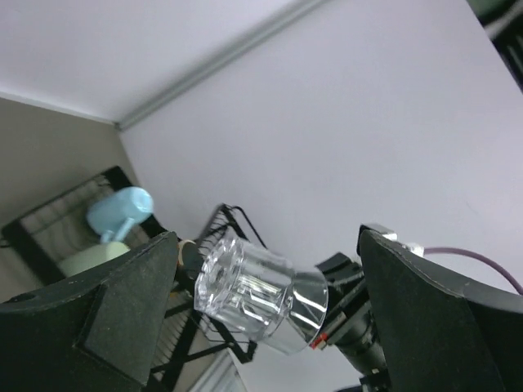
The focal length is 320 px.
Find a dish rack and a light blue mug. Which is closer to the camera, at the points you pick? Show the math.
Dish rack: pixel (51, 232), depth: about 56.9 cm
Light blue mug: pixel (113, 216), depth: about 63.1 cm
Compare the depths: 56.9 < 63.1
Answer: dish rack
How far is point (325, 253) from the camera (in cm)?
82.0
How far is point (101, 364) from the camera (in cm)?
8.3
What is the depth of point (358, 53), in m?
0.788
